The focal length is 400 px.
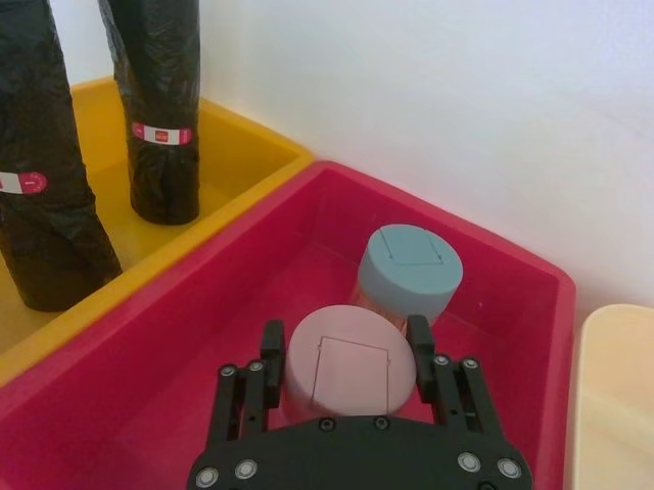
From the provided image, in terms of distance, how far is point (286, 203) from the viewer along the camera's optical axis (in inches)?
9.46

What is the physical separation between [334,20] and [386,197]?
0.112 metres

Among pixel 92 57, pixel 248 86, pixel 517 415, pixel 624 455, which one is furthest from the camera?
pixel 92 57

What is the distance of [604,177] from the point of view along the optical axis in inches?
8.18

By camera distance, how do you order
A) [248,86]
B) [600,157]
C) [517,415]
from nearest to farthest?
1. [517,415]
2. [600,157]
3. [248,86]

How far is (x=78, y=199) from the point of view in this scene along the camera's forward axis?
0.193 metres

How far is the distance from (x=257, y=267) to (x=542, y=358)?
0.160 metres

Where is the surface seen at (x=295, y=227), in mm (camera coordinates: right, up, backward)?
(-22, 12, -268)

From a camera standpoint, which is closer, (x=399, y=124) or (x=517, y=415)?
(x=517, y=415)

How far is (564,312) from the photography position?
0.210m

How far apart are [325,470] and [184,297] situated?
0.117 m

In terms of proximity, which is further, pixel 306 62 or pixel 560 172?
pixel 306 62

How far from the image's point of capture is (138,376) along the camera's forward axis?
0.180 m

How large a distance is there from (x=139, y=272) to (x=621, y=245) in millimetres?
250

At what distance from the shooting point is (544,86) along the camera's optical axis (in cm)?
20.1

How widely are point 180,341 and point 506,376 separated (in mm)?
178

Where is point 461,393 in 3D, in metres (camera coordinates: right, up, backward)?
(0.044, -0.050, -0.133)

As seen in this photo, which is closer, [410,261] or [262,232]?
[410,261]

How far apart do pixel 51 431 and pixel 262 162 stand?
20.6 centimetres

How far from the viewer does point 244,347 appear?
9.17 inches

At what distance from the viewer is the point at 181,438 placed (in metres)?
0.192

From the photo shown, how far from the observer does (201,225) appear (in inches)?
8.12

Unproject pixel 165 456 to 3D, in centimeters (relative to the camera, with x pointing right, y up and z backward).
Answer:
(-7.6, -9.9, -18.6)
